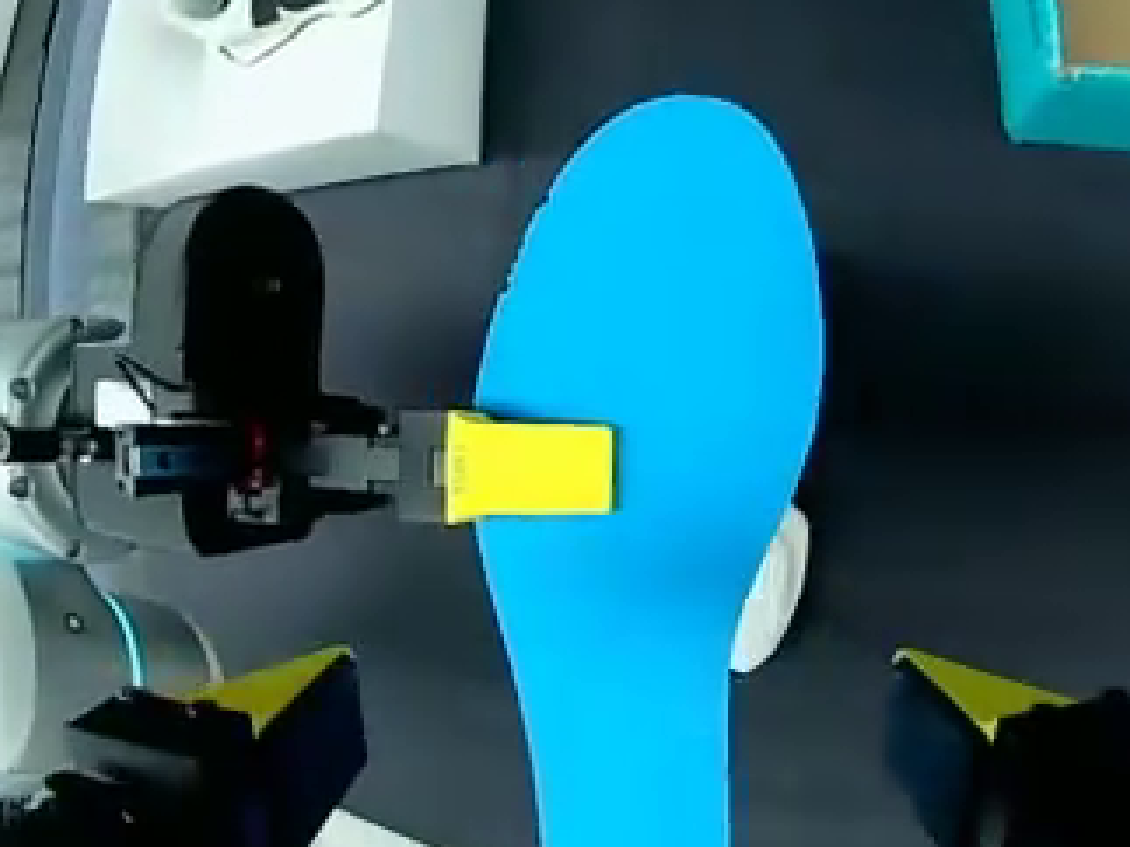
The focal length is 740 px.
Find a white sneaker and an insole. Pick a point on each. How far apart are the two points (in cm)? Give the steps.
White sneaker: pixel (771, 600), depth ≈ 46.6 cm
Insole: pixel (662, 295), depth ≈ 18.5 cm
Gap in the image plane ≈ 18.2 cm
Depth gap = 46.6 − 18.5 = 28.1 cm
Total distance = √(gap in the image plane² + depth gap²) = √(18.2² + 28.1²) = 33.5 cm
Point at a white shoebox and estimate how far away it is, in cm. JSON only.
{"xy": [274, 110], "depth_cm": 62.1}
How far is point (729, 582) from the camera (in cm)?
17.7
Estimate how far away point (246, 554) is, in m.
0.696
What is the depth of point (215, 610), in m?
0.729
